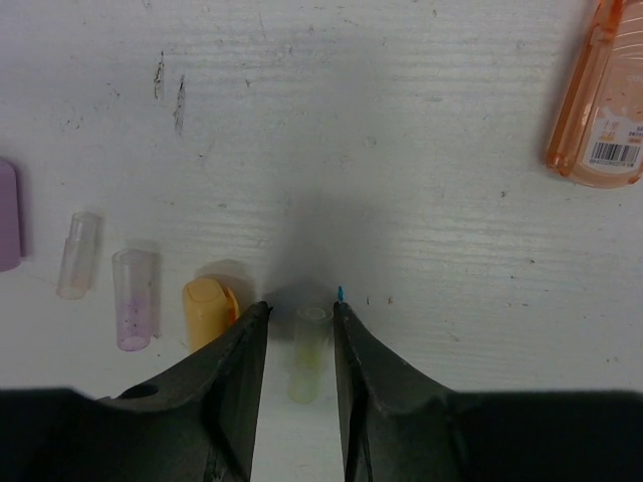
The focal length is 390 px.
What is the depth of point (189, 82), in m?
0.124
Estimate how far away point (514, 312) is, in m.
0.146
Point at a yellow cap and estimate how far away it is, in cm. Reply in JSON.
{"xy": [211, 306], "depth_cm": 13.3}
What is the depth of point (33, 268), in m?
0.152
